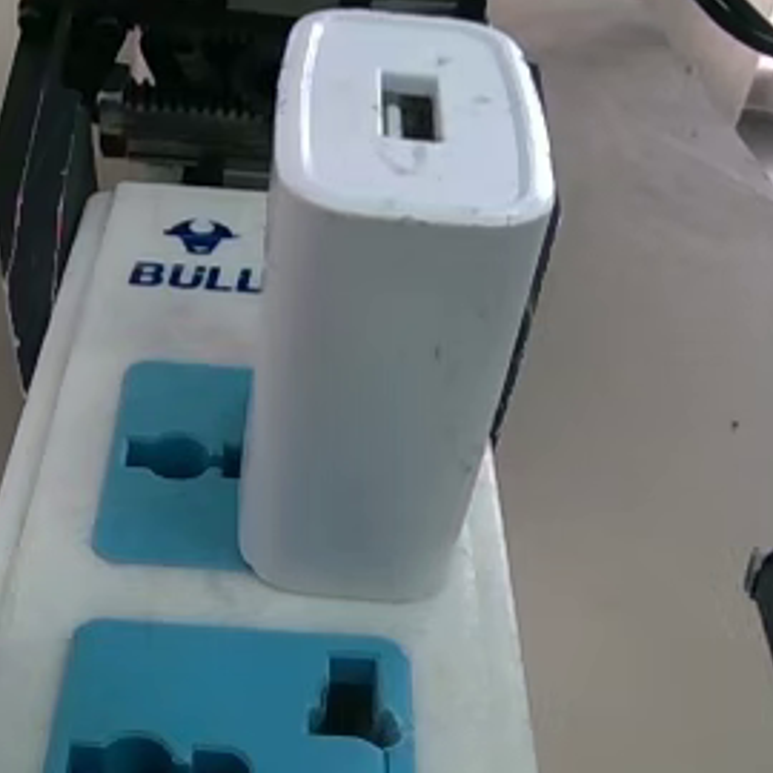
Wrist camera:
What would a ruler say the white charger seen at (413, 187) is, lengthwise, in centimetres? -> 6.0 cm
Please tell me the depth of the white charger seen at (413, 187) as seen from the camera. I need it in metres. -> 0.095 m
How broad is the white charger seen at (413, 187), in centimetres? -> 2.3 cm
